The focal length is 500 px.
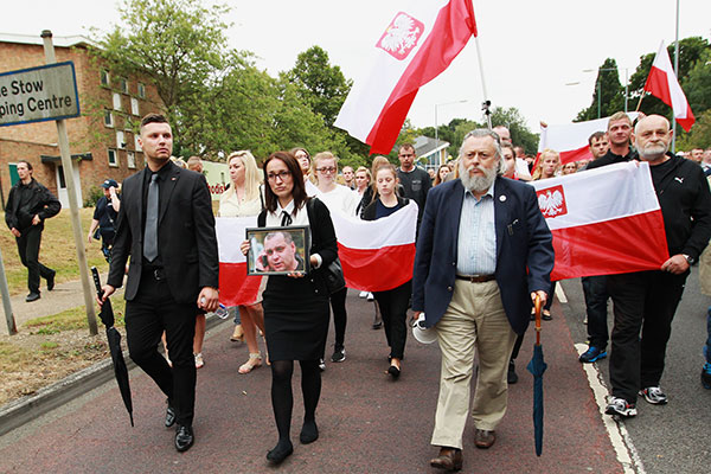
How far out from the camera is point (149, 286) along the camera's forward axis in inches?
138

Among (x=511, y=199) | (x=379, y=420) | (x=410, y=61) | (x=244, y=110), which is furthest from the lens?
(x=244, y=110)

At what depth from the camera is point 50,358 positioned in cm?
536

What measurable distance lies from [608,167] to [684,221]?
2.66 feet

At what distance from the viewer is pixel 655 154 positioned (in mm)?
3871

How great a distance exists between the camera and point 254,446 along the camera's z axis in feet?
11.7

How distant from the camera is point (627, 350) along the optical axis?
378 centimetres

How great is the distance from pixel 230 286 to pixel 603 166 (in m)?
4.05

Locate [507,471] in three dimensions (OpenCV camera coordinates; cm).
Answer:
(95, 145, 312)

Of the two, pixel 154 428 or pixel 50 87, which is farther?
pixel 50 87

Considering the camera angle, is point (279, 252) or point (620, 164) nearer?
point (279, 252)

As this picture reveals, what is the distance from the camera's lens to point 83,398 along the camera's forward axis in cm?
464

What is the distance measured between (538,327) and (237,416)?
250 cm

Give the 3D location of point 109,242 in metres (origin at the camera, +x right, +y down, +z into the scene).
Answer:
(-4.08, 0.09, 8.35)

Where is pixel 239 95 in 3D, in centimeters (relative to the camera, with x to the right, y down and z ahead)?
(-729, -894, 3173)

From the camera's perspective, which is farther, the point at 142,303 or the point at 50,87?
the point at 50,87

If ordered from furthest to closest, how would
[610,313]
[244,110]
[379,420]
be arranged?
1. [244,110]
2. [610,313]
3. [379,420]

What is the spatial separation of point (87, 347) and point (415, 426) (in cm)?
397

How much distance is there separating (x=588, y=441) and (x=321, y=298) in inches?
81.9

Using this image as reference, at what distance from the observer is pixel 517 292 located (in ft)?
10.5

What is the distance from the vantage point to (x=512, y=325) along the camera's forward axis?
3.24m

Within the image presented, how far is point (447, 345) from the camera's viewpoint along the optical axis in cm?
331

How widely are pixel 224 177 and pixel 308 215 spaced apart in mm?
13880
